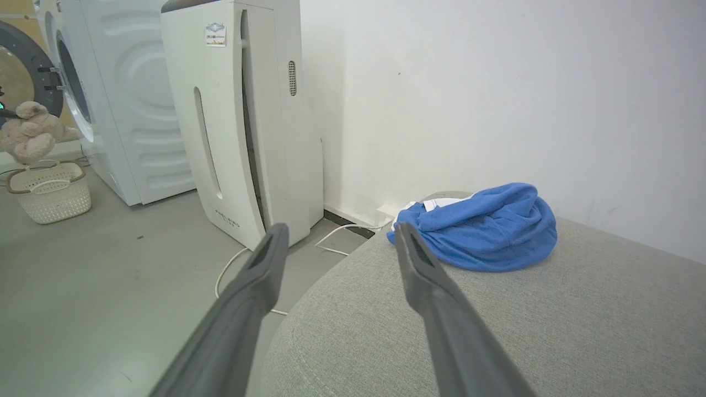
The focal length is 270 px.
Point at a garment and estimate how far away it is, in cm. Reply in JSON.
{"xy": [488, 233], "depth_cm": 33.0}
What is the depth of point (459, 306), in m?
0.07
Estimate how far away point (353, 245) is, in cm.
101.0
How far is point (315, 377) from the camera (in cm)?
25.1
